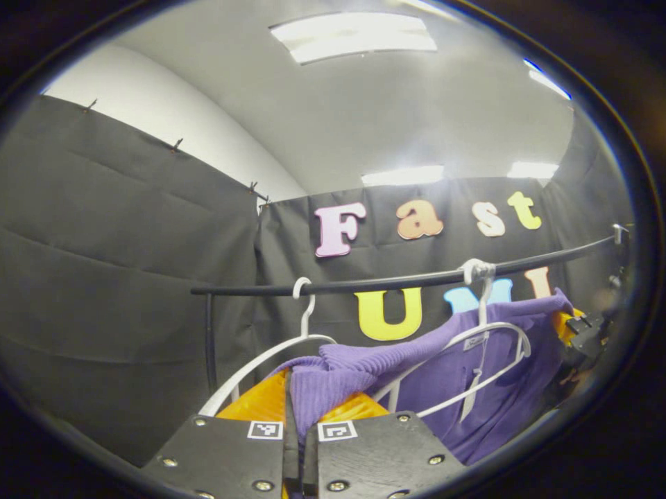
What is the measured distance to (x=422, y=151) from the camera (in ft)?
7.475

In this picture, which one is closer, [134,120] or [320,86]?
[134,120]

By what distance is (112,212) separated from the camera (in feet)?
1.653

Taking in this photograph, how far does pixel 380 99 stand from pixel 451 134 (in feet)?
3.028

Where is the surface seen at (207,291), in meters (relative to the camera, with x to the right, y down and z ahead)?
(-0.244, 0.095, 0.377)

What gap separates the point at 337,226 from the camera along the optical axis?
115.7cm

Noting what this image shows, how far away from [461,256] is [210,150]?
166.5cm

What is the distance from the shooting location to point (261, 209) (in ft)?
4.397

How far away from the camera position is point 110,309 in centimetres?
42.9

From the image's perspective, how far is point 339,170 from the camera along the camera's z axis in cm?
271.8

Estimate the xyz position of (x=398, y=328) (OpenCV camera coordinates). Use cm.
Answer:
(30.4, 39.1, 90.4)

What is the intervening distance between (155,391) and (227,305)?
59.1 cm

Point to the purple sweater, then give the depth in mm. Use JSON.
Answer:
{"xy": [449, 374], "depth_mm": 192}

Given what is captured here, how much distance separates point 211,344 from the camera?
0.347 metres

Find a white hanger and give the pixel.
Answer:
(484,310)

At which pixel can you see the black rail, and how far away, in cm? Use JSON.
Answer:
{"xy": [394, 283], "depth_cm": 27.5}

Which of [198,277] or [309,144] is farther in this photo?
[309,144]

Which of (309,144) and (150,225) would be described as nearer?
(150,225)

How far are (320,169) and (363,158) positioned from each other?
1.875 ft

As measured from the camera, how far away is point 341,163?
258.4 cm
